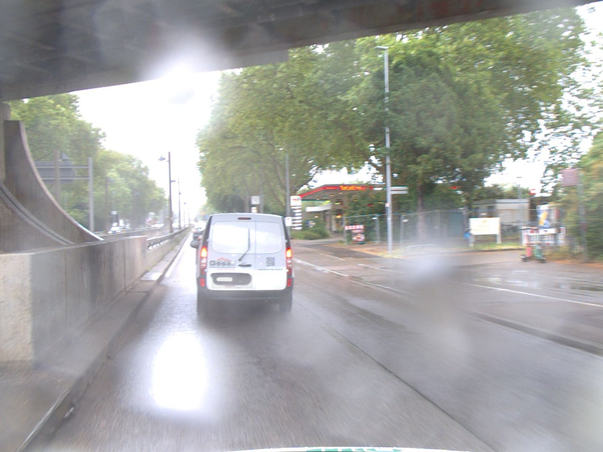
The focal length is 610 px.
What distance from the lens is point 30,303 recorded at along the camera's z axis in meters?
5.93

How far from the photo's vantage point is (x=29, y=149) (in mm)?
17020

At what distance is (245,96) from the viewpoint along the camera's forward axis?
42812mm

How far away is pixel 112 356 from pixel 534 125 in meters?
35.1

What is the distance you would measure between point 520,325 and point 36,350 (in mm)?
7074

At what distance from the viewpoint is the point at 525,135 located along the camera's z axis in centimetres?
3859

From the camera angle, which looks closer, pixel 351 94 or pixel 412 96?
pixel 412 96

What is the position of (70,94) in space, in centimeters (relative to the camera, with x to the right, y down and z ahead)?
(-671, -364, 1791)

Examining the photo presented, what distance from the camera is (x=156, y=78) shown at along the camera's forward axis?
54.1 ft

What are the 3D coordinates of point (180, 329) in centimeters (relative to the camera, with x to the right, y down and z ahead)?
(-197, 160, 1000)

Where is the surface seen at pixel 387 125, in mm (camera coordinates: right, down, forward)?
(4366, -4830, 30586)

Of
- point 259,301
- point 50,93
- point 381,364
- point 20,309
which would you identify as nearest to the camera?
point 20,309

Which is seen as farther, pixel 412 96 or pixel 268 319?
pixel 412 96

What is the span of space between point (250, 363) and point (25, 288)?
15.9 ft

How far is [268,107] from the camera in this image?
40.9m

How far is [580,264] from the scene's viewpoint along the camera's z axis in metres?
19.4

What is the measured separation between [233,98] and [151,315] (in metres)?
31.3

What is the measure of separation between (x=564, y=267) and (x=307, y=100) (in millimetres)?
26428

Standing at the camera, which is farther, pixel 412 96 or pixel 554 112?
pixel 554 112

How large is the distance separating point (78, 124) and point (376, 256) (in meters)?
52.1

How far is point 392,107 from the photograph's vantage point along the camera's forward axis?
99.4 ft

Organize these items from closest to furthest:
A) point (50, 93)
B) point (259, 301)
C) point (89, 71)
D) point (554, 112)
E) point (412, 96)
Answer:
1. point (259, 301)
2. point (89, 71)
3. point (50, 93)
4. point (412, 96)
5. point (554, 112)

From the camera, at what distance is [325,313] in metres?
11.2
